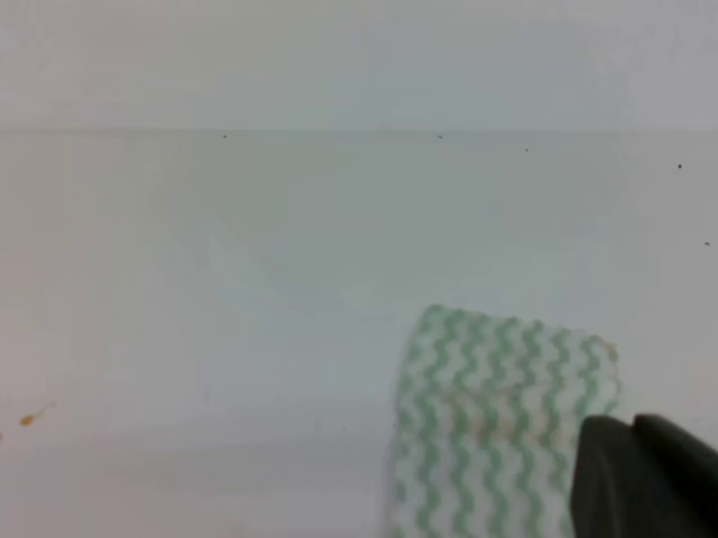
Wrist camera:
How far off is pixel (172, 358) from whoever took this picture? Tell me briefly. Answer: Maybe 33.7 cm.
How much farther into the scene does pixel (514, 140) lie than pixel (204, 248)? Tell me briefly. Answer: About 7.7 cm further away.
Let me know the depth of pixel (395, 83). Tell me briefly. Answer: About 47.5 cm from the camera.
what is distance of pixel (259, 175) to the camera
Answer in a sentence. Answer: The camera is 43.7 cm from pixel (259, 175).
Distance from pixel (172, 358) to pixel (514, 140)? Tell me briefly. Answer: roughly 27.6 cm
